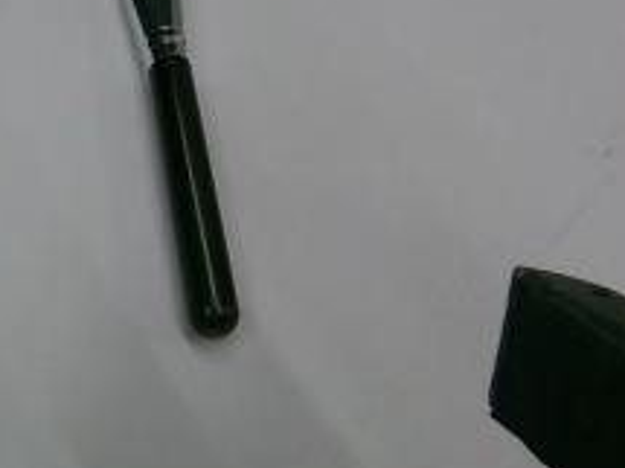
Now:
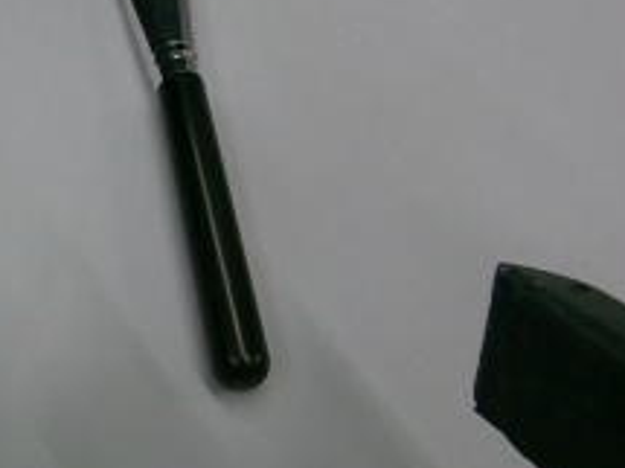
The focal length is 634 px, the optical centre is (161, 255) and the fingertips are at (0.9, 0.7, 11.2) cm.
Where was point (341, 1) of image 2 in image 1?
out of view
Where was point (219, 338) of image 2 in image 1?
[196, 295]
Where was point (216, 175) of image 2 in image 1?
[200, 155]
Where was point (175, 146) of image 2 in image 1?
[164, 125]
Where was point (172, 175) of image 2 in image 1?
[160, 151]
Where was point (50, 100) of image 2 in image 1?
[51, 75]
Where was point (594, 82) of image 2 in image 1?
[534, 87]
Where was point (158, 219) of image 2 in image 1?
[146, 190]
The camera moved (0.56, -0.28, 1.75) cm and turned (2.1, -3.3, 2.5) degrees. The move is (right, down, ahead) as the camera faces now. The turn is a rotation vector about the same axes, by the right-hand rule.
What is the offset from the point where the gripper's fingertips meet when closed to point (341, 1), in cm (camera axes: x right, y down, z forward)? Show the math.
Match in image 1: out of view, so can't triangulate
Estimated depth ≈ 18.2 cm
Right of the camera = (x − centre x) × depth ÷ focal length = (341 − 161) × 18.2 ÷ 634 = 5.2 cm
Down from the camera = (y − centre y) × depth ÷ focal length = (1 − 255) × 18.2 ÷ 634 = -7.3 cm
From the fingertips = (right, down, depth) − fingertips = (5.2, -7.3, 18.2) − (0.9, 0.7, 11.2) = (4.3, -8.0, 7.0) cm
If I closed now, would that point be between the fingertips? no
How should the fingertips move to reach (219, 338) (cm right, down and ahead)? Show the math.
Match in image 1: (196, 295)
Lens distortion: small
Without the rotation = (196, 295) rotated by (-2.1, 3.3, -2.5) degrees = (235, 316)
Parallax in y = 316 − 338 = -22 px
Pixels from centre = 316 − 255 = 61 px
Depth = (focal length × move down − pixels from centre × move ahead) ÷ parallax = (634 × (-0.28) − 61 × 1.75) ÷ (-22) = (-177.52 − 106.75) ÷ (-22) = -284.27 ÷ (-22) = 12.9 cm
Right of the camera = (x − centre x) × depth ÷ focal length = (219 − 161) × 12.9 ÷ 634 = 1.2 cm
Down from the camera = (y − centre y) × depth ÷ focal length = (338 − 255) × 12.9 ÷ 634 = 1.7 cm
From the fingertips = (right, down, depth) − fingertips = (1.2, 1.7, 12.9) − (0.9, 0.7, 11.2) = (0.3, 1.0, 1.7) cm
If I closed now, would that point be between the fingertips? maybe
